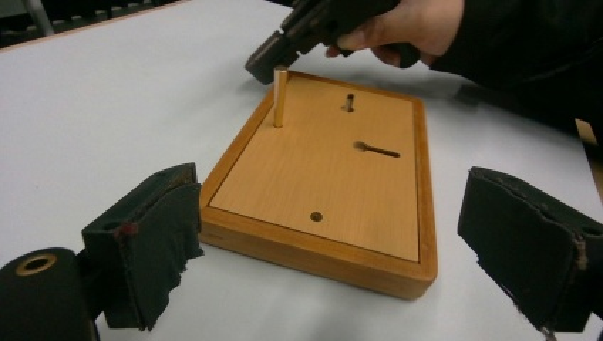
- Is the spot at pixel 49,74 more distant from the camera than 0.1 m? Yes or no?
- yes
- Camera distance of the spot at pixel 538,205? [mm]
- 70 mm
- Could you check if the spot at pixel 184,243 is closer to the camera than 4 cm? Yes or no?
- no
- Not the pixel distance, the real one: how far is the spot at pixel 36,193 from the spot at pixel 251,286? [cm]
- 13 cm
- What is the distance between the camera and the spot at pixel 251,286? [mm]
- 146 mm
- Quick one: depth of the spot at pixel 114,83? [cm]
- 27 cm
